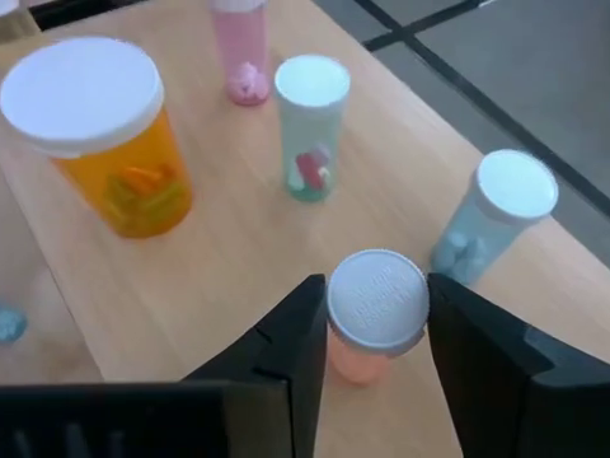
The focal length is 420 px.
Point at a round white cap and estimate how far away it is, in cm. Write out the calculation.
Location: (515, 186)
Opposite edges: (478, 166), (551, 210)
Apparent span = sqrt((551 - 478)^2 + (210 - 166)^2) = 85 px
True span ≈ 2.5 cm
Depth = focal length * true span / apparent span = 420 * 2.5 / 85 = 12.4 cm
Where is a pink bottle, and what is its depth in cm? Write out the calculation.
Location: (231, 23)
Opposite edges: (220, 53), (266, 51)
Apparent span = sqrt((266 - 220)^2 + (53 - 51)^2) = 46 px
True span ≈ 2.1 cm
Depth = focal length * true span / apparent span = 420 * 2.1 / 46 = 19.2 cm
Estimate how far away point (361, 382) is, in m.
0.154
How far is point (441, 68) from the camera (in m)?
1.767
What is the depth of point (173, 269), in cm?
16.9
